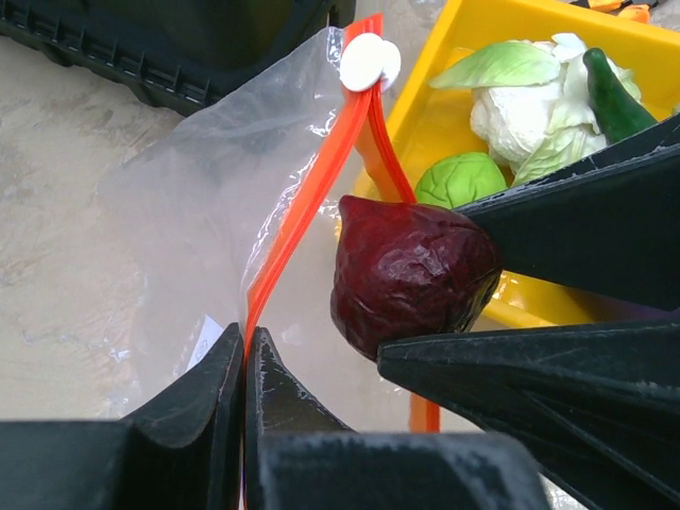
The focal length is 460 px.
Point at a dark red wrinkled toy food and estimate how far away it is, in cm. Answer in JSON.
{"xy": [418, 259], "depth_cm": 11.9}
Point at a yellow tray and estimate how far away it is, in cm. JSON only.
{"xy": [672, 58], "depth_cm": 33.1}
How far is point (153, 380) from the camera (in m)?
0.377
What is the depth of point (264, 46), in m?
0.290
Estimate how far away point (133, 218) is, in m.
0.417
